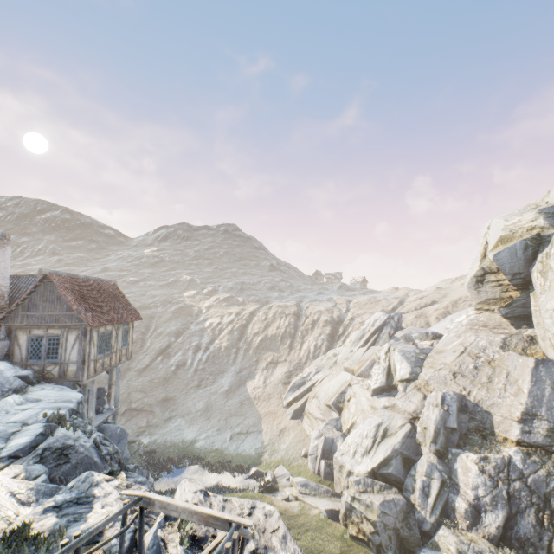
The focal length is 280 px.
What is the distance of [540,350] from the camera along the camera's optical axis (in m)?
17.8

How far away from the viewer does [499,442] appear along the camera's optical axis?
15.6m

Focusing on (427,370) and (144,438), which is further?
(144,438)

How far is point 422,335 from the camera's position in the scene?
2777cm

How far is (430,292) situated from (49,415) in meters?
64.2

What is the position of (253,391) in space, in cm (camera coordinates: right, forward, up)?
(-307, 3575, -1480)

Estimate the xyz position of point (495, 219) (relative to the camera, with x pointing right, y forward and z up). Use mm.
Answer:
(18999, 24078, 5004)

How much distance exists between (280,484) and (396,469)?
28.8ft

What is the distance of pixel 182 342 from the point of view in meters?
45.3

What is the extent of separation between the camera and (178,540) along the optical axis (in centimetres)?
432

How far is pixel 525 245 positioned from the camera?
19422 millimetres

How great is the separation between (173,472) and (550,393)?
1062 inches

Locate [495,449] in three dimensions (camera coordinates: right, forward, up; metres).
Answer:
(12.08, 15.30, -9.54)

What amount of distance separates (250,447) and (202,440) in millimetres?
5240

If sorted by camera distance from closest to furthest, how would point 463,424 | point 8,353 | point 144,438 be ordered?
point 8,353, point 463,424, point 144,438

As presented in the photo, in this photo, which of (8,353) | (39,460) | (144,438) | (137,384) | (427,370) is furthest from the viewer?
(137,384)

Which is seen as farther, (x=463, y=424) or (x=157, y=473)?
(x=157, y=473)

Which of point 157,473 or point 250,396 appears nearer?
point 157,473

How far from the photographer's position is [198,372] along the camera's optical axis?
39031mm

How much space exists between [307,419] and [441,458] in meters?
14.0

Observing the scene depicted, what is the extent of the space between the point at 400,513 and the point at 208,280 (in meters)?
70.8

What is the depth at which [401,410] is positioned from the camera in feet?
70.1

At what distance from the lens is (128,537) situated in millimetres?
4816
